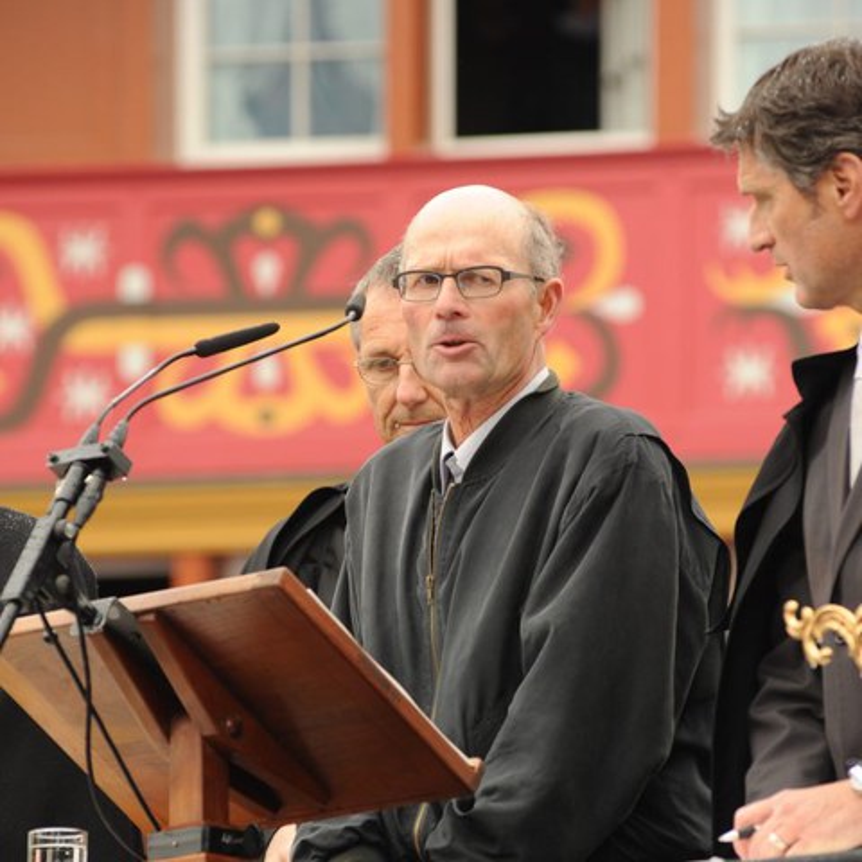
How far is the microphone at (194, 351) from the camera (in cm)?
1034.4
